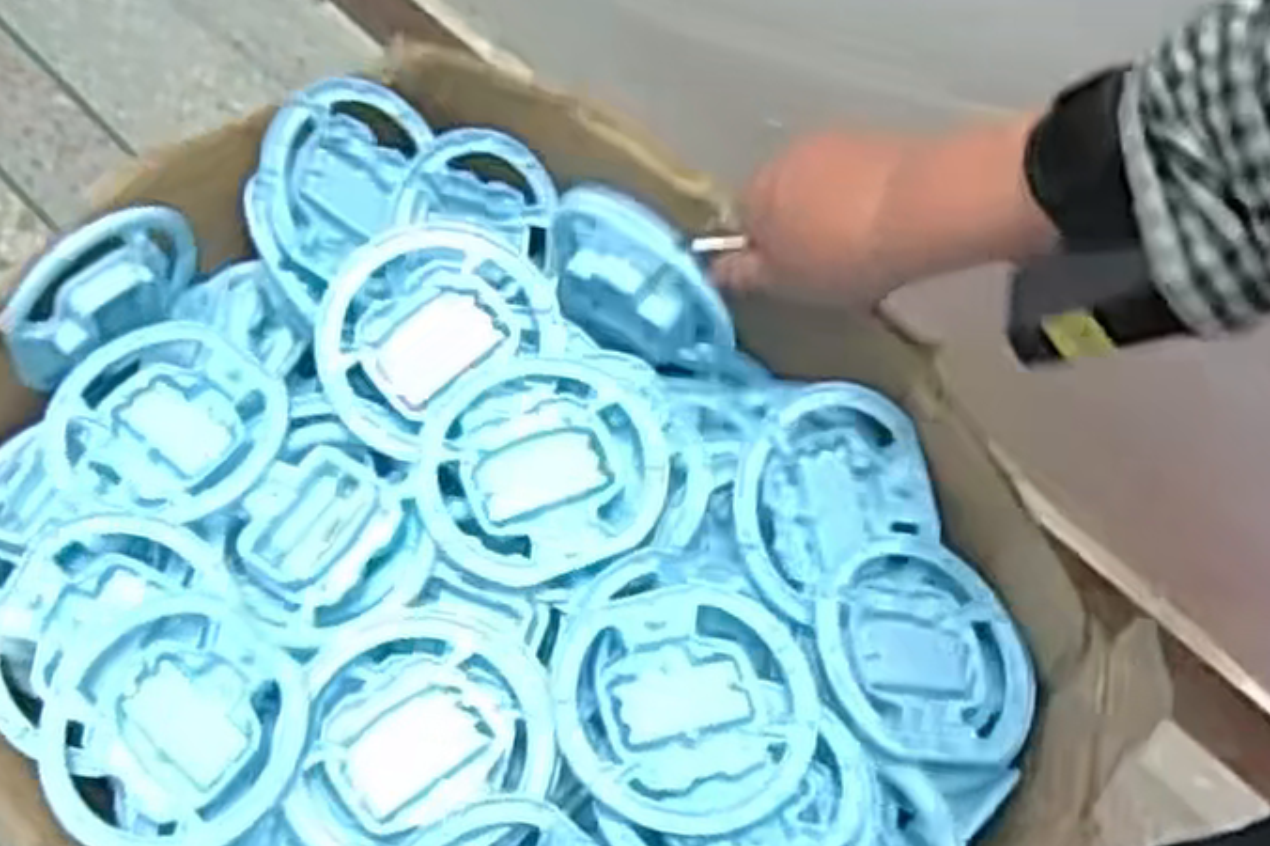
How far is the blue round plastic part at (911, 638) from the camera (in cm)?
60.5
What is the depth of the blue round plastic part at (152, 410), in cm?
62.5
